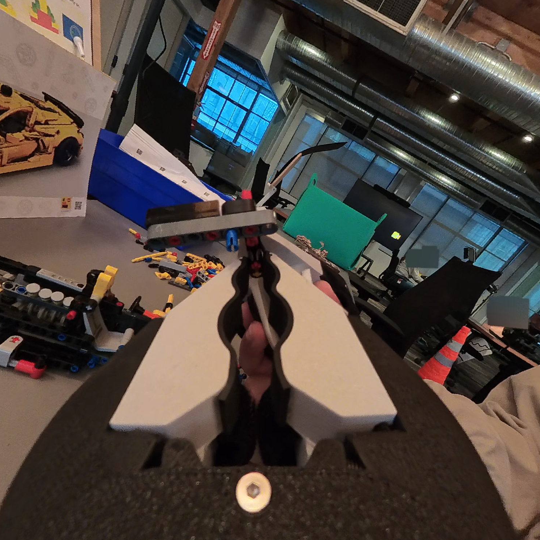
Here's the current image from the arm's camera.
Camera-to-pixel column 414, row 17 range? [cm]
~285.2 cm.
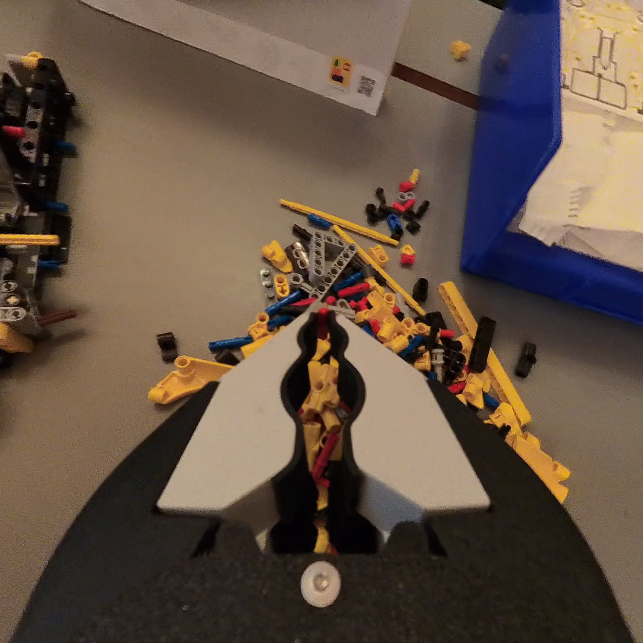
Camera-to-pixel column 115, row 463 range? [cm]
~16.3 cm.
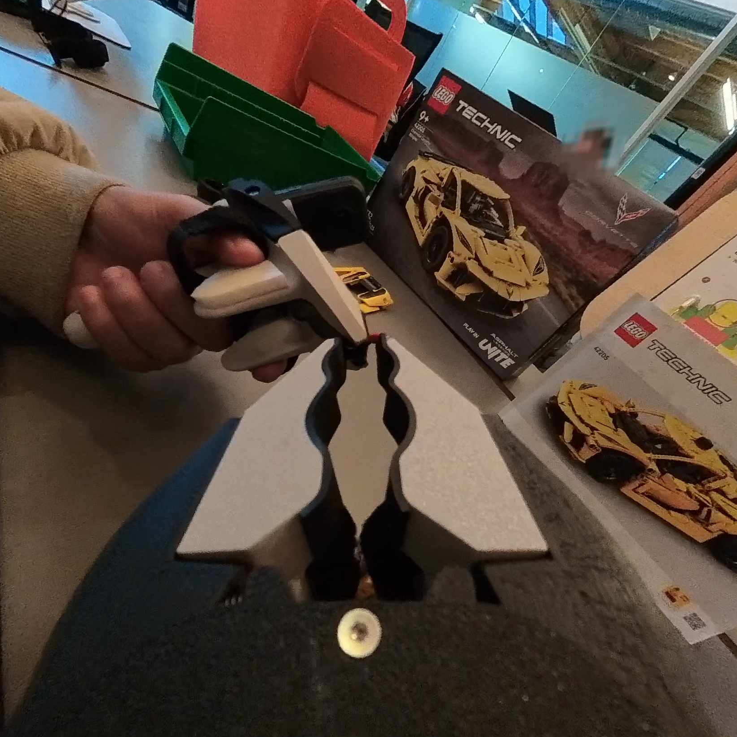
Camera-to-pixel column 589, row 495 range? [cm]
~37.7 cm.
